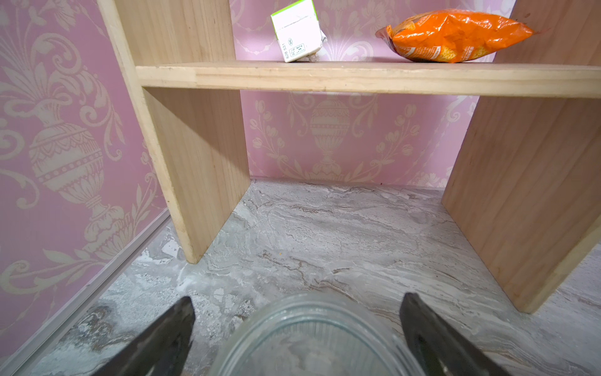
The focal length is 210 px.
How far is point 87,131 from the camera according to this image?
0.962 ft

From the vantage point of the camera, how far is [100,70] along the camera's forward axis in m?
0.306

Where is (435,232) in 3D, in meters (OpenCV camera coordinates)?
(0.213, 0.070, 0.326)

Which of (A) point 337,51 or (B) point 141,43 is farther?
(A) point 337,51

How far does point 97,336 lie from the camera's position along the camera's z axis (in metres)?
0.204

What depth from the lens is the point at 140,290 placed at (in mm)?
245

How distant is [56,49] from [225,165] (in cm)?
23.0

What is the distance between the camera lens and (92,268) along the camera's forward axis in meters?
0.311

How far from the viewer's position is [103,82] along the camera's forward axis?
0.309 meters

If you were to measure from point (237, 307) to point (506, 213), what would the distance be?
0.326 metres

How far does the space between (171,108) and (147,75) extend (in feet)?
0.134

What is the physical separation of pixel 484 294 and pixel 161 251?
0.409 m

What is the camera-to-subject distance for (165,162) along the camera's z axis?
8.18 inches

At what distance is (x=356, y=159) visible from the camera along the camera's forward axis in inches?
18.15

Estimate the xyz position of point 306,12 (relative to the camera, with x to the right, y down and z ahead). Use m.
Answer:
(0.008, -0.159, 0.208)

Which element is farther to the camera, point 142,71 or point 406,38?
point 406,38

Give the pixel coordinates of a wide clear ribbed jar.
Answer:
[312,338]

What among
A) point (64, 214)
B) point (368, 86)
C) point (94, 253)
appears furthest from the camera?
point (94, 253)
